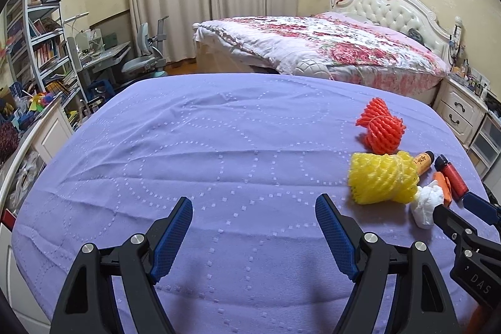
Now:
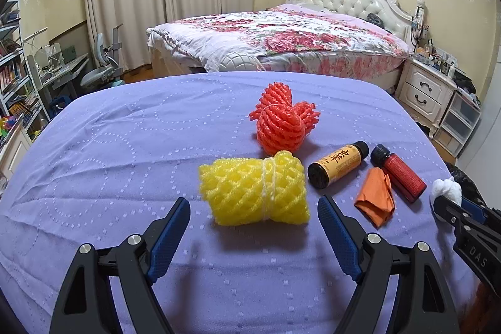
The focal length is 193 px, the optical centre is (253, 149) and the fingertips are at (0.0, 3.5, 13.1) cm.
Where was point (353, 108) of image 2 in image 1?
[416, 124]
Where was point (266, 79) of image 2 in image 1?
[347, 89]
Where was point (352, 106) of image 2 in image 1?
[415, 122]
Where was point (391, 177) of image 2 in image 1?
[448, 179]
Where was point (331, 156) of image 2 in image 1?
[416, 159]
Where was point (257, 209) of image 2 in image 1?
[392, 188]
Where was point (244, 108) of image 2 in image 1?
[340, 113]
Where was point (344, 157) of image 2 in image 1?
[424, 161]
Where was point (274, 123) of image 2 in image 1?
[386, 130]
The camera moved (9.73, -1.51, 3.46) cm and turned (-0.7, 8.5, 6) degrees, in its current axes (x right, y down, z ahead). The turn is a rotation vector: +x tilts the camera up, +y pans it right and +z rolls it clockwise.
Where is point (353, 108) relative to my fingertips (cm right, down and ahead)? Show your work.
Match in image 1: (416, 124)
Lens distortion: too large to triangulate
Depth ≈ 25.4 cm
Right of the camera ≈ 14.8 cm
Down from the camera ≈ -6.1 cm
Offset = (right, down, depth) - fingertips = (14.8, -6.1, 25.4) - (0.0, 3.5, 13.1) = (14.8, -9.6, 12.3) cm
Between the fingers? no
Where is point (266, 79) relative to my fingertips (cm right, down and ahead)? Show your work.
Match in image 1: (347, 89)
Lens distortion: too large to triangulate
Depth ≈ 31.9 cm
Right of the camera ≈ 2.2 cm
Down from the camera ≈ -12.3 cm
Offset = (right, down, depth) - fingertips = (2.2, -12.3, 31.9) - (0.0, 3.5, 13.1) = (2.2, -15.8, 18.8) cm
Between the fingers? no
